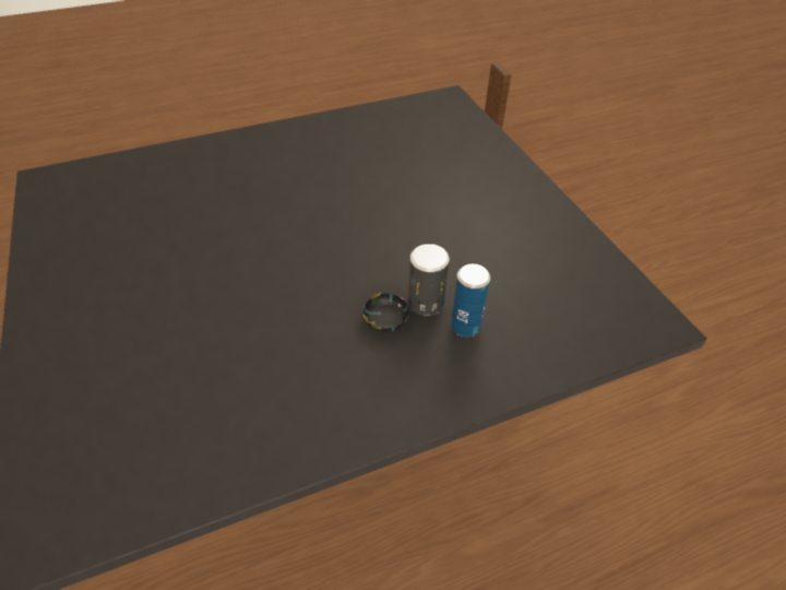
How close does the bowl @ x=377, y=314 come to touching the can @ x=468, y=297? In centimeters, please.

8

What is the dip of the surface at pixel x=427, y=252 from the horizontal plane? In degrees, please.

0

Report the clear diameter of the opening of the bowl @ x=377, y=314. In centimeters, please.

8

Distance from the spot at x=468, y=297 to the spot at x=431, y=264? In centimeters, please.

8

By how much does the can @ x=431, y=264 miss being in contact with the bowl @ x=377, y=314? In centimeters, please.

1

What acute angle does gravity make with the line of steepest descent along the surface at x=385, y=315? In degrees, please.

90

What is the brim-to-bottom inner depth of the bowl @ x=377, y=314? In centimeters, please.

2

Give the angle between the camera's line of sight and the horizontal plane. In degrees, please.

48

